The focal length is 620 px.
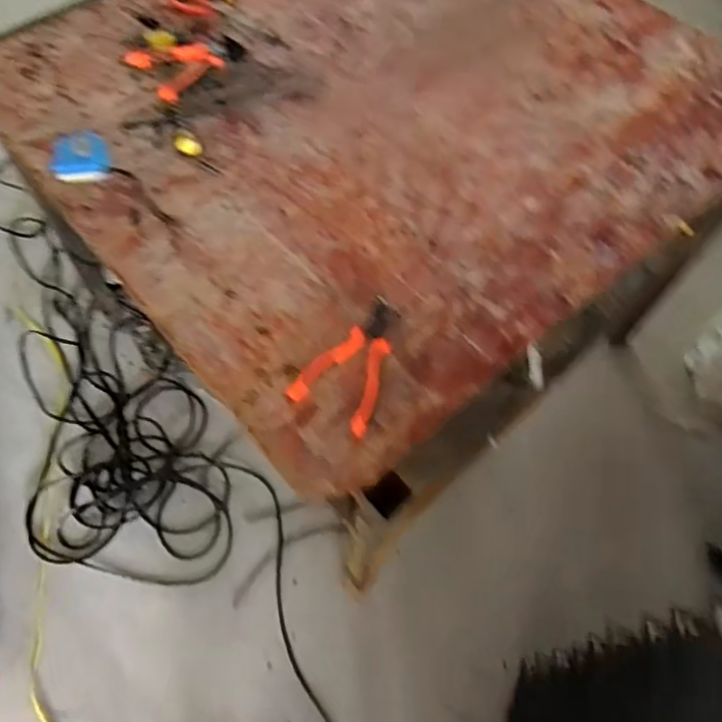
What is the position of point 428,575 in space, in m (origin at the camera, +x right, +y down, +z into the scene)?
(0.133, 0.422, 1.217)

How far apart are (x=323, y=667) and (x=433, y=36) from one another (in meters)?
1.18

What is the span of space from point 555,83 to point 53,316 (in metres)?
1.31

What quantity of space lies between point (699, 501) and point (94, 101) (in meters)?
1.57

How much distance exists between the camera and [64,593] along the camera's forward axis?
130.1 centimetres

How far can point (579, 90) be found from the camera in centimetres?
99.0

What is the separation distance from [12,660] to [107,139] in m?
1.03

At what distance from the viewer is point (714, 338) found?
1.58 m

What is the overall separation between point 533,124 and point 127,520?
1144mm

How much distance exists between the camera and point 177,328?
74.9cm

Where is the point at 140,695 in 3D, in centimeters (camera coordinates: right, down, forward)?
(-44.1, 67.1, 123.1)

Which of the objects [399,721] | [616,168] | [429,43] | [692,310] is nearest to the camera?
[616,168]

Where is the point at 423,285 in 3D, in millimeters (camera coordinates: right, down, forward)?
(80, -97, 798)

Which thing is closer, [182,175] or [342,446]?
[342,446]

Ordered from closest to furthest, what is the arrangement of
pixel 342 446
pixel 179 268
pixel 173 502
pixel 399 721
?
pixel 342 446 < pixel 179 268 < pixel 399 721 < pixel 173 502

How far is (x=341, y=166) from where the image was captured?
89.3cm

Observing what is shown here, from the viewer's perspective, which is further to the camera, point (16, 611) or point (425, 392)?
point (16, 611)

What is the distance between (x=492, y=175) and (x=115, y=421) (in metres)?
1.06

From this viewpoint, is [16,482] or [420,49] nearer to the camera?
[420,49]

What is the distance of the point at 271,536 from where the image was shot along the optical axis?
1.36 m

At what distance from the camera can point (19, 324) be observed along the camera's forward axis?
1590 mm

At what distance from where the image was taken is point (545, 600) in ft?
4.41

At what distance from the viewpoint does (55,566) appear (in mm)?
1322
